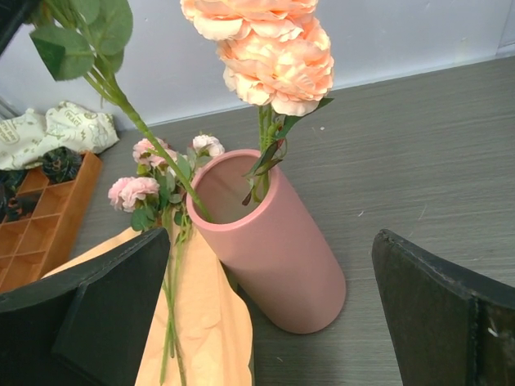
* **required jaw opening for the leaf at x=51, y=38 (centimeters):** 3
